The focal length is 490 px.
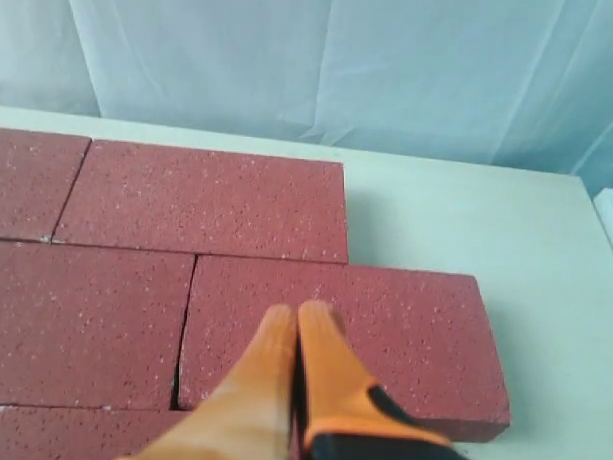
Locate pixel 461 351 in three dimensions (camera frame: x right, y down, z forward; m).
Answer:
(0.117, 0.091, 0.379)

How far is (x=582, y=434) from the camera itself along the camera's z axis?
405 mm

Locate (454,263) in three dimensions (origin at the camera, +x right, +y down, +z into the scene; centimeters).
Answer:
(14.6, 3.3, 49.2)

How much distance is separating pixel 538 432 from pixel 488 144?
31.3 cm

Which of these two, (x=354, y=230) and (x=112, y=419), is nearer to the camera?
(x=112, y=419)

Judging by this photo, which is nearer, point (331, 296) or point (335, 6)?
point (331, 296)

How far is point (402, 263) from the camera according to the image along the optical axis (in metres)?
0.48

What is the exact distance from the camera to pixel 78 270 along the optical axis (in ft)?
1.25

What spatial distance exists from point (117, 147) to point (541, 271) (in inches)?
16.87

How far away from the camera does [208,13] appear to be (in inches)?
18.64

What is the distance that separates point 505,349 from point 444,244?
0.12 meters

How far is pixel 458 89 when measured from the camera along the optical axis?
1.711ft

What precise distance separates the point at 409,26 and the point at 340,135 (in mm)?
148

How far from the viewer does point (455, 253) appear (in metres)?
0.50

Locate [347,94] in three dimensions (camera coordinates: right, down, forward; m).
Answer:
(0.045, -0.148, 0.535)

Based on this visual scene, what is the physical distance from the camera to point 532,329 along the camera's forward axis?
1.502 feet

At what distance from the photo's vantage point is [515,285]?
485 millimetres

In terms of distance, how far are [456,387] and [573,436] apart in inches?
4.83

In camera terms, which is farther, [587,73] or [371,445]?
[587,73]

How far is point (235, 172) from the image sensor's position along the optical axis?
45.9 cm

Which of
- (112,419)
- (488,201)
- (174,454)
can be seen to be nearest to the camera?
(174,454)

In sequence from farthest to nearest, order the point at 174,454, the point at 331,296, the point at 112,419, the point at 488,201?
the point at 488,201 > the point at 331,296 > the point at 112,419 > the point at 174,454

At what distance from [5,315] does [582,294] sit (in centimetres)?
49.7
